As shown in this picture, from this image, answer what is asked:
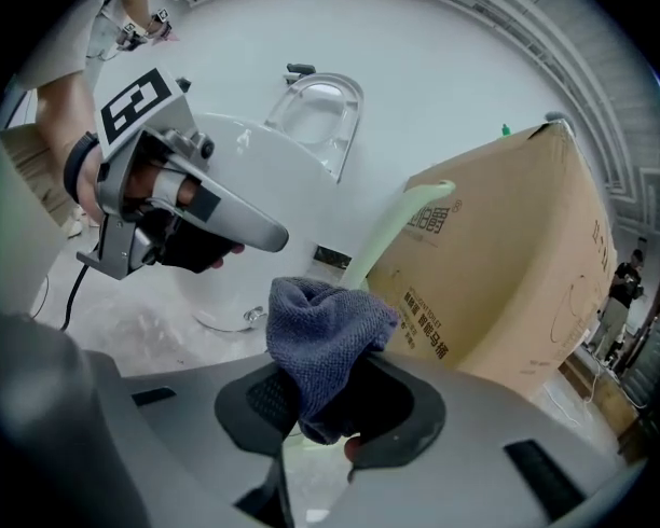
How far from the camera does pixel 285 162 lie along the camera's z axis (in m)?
0.221

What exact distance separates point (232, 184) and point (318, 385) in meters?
0.242

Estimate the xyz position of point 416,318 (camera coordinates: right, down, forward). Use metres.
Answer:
(0.212, 0.133, 0.357)

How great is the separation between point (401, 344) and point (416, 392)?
1.289ft

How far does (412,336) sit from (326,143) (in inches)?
27.14

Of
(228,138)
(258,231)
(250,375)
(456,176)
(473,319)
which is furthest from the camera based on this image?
(456,176)

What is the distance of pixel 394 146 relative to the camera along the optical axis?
0.731m

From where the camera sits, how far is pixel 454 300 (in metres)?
0.262

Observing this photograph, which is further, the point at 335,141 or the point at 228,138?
the point at 335,141

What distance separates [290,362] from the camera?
7.2 centimetres

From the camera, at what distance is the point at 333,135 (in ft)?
1.737

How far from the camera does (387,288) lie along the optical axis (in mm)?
603

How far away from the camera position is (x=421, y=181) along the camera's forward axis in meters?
0.589

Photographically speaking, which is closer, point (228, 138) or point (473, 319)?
point (228, 138)

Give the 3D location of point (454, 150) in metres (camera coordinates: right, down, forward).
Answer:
(0.705, -0.653, 0.676)

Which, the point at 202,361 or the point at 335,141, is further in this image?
the point at 335,141

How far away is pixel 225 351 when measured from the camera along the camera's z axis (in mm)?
303

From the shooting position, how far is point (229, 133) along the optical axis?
0.153 m

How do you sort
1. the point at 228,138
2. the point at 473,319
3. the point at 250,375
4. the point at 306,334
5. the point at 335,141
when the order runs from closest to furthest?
the point at 250,375
the point at 306,334
the point at 228,138
the point at 473,319
the point at 335,141

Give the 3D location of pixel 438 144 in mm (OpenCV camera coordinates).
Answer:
(599, -668, 685)

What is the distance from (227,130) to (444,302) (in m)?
0.458

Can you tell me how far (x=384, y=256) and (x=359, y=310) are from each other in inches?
28.20

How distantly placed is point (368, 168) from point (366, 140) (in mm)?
157
